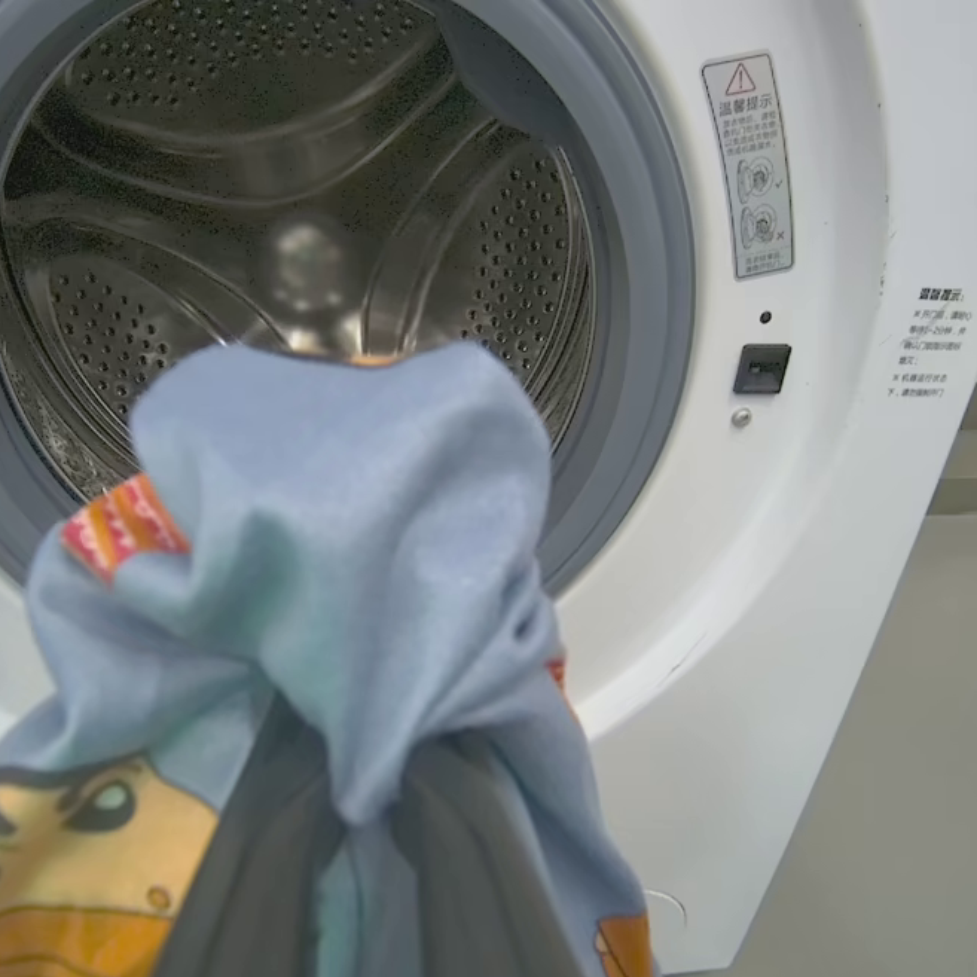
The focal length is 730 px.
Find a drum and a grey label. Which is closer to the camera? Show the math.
Drum: pixel (286, 223), depth ≈ 55.4 cm
Grey label: pixel (748, 165), depth ≈ 27.2 cm
Depths: 27.2 < 55.4
Answer: grey label
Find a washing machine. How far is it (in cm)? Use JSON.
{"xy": [821, 595], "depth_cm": 35.2}
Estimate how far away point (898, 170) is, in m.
0.261
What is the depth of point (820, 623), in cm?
36.0
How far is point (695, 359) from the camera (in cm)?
30.9
